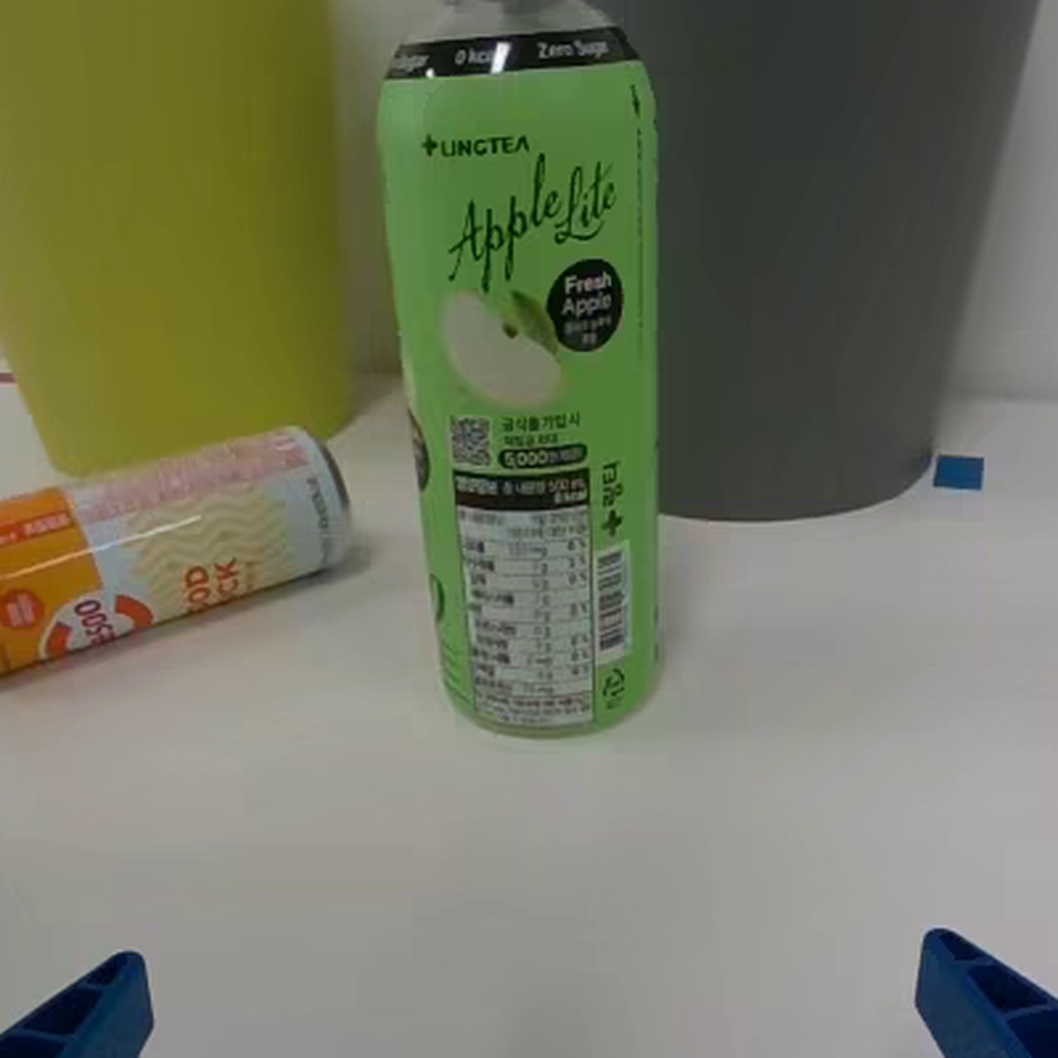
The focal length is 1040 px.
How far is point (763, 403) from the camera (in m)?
0.373
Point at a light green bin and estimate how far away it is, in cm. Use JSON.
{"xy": [115, 138], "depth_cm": 39.8}
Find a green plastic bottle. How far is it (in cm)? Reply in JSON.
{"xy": [519, 324], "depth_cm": 22.6}
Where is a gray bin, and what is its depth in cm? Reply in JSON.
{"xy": [818, 138], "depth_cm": 32.0}
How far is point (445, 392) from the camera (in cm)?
23.9
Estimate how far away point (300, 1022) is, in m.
0.211
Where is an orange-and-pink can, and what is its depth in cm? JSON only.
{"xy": [133, 554], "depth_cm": 32.7}
